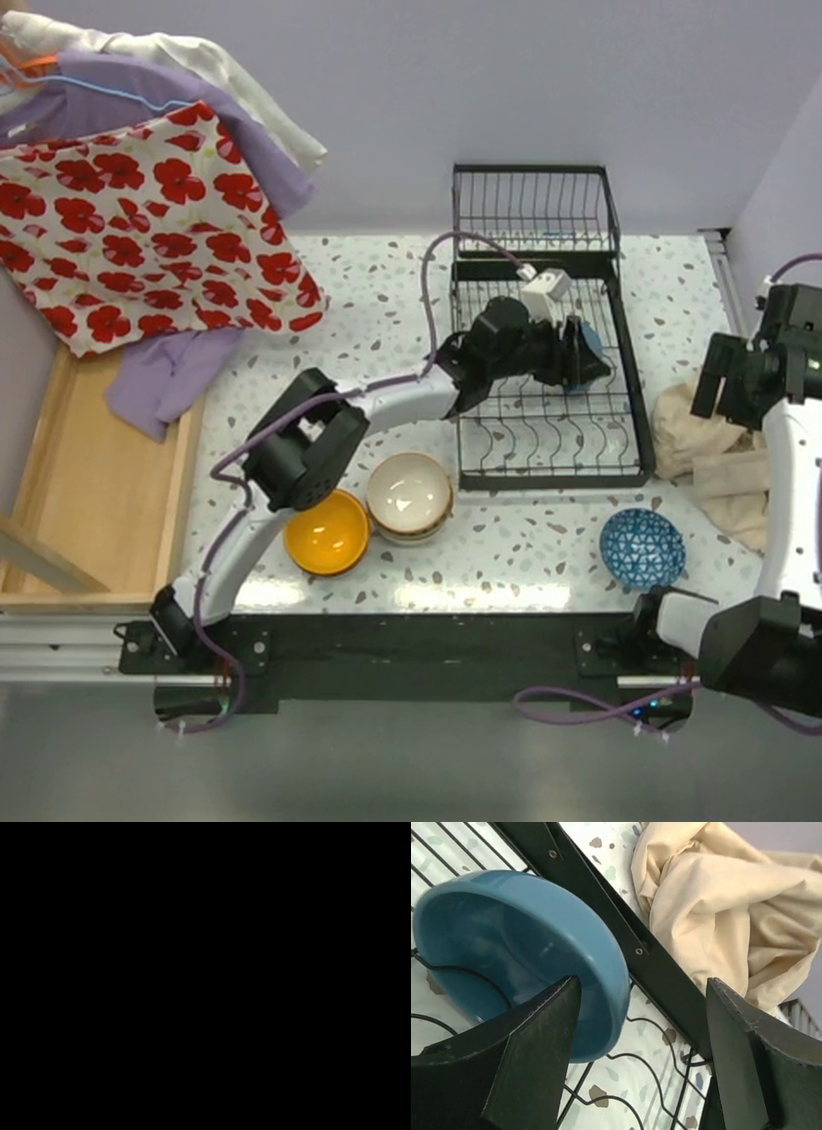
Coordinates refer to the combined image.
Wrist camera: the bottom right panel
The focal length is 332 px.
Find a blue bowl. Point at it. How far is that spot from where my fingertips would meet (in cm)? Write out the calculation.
Where the fingertips would meet: at (642, 984), depth ≈ 14.8 cm
Blue bowl: at (512, 954), depth ≈ 19.9 cm
Ahead = object depth − fingertip depth = 19.9 − 14.8 = 5.1 cm
Right of the fingertips ≈ -8.1 cm
Down from the fingertips ≈ -1.0 cm
Straight-line distance = √(ahead² + right² + down²) = √(5.1² + (-8.1)² + (-1.0)²) = 9.6 cm
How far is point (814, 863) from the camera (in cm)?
42.5
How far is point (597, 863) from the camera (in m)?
0.34
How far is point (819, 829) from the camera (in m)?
0.42
